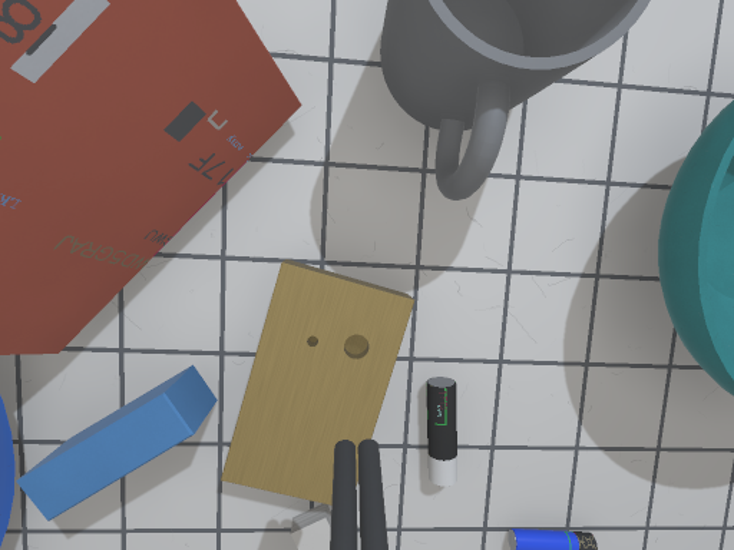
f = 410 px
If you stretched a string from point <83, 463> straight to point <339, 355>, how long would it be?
0.108 m.

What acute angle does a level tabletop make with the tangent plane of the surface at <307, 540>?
0°.

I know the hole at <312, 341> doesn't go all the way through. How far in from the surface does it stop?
0.007 m.

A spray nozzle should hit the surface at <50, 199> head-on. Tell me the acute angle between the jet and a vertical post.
67°.

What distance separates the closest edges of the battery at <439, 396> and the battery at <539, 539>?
0.046 m.

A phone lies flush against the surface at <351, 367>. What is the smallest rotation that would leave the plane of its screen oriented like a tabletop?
0°.

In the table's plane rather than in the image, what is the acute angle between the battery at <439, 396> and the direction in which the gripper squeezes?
89°.

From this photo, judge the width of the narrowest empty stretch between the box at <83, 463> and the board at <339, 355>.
0.013 m.

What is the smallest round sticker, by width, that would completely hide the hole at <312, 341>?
0.005 m.

